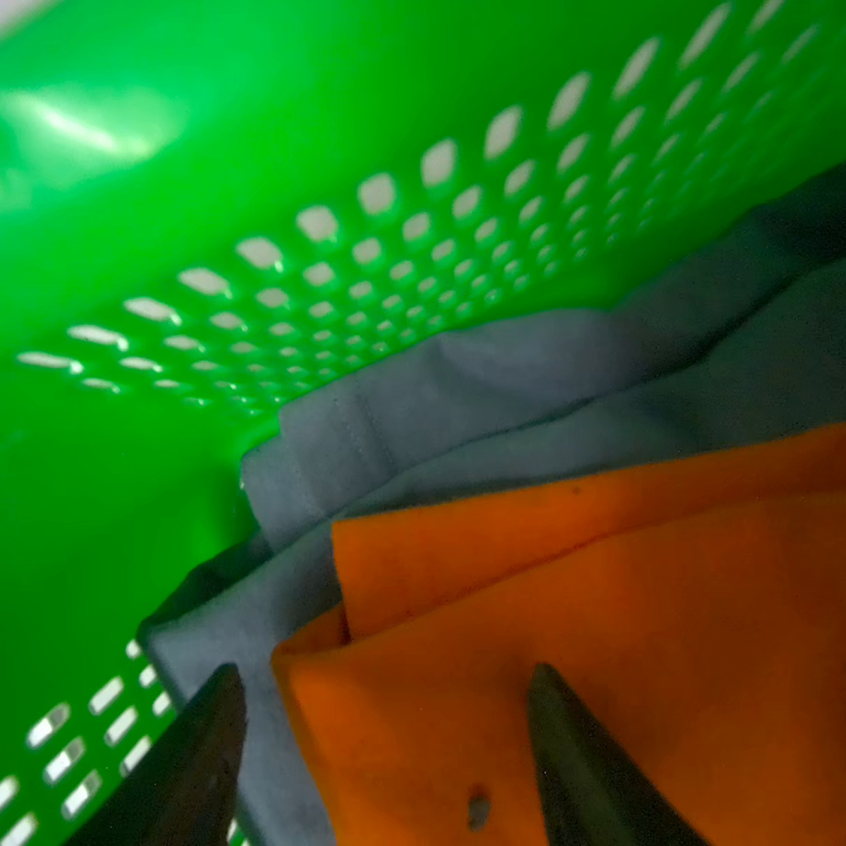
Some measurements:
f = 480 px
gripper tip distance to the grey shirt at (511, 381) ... 7.5 centimetres
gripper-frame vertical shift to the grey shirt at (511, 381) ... up by 4.1 centimetres
